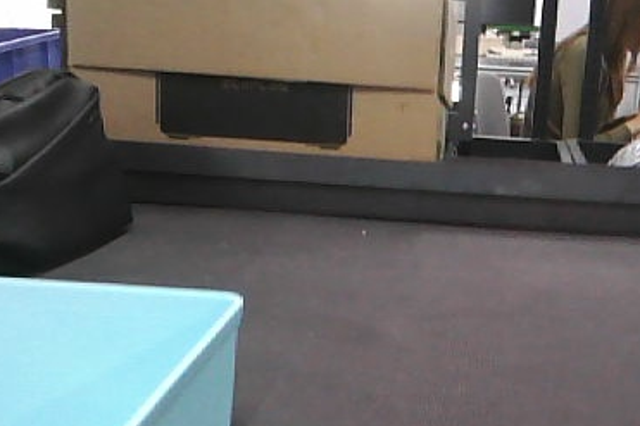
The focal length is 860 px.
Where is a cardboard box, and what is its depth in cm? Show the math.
Pixel: (211, 56)
Endpoints: (68, 47), (452, 70)
Size in the image = √((452 - 68)² + (70 - 47)²) = 385 px
Physical size ≈ 48.7 cm
Depth = focal length × physical size / size in the image = 860 × 48.7 / 385 = 108.8 cm
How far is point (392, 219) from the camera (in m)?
1.11
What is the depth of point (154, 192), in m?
1.14
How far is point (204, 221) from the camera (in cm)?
106.7
